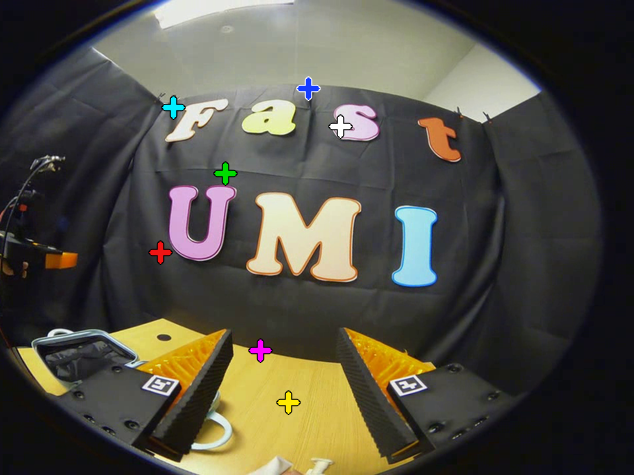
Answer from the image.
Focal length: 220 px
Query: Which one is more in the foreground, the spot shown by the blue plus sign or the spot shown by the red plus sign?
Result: spot shown by the red plus sign
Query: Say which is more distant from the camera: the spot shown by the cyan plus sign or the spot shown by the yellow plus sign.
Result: spot shown by the cyan plus sign
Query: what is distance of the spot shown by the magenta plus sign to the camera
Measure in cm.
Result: 66.2
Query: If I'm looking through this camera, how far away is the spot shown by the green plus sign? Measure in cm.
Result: 74.4
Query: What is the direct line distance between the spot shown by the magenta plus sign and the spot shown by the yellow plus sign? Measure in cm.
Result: 30.8
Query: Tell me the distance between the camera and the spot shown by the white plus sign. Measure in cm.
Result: 82.0
